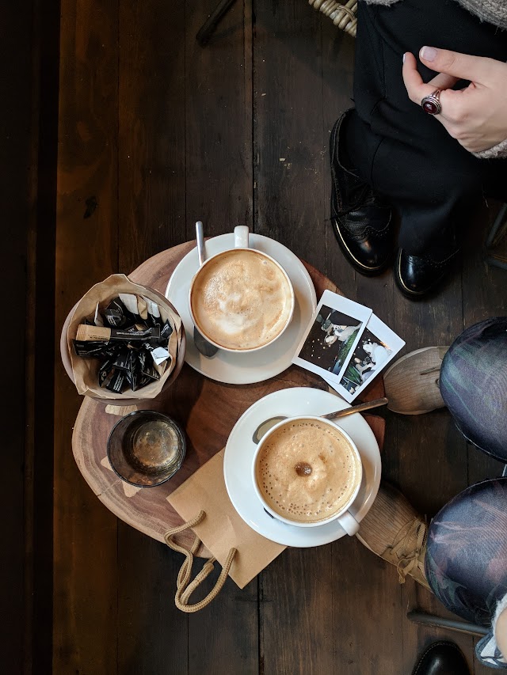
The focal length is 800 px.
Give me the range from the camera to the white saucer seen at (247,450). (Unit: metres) 0.844 m
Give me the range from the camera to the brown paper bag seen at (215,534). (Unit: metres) 0.856 m
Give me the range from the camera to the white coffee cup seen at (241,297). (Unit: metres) 0.838 m
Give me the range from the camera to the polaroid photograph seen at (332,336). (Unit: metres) 0.870 m
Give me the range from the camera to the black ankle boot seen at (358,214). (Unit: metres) 1.135 m
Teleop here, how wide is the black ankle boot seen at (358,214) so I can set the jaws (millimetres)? 84 mm
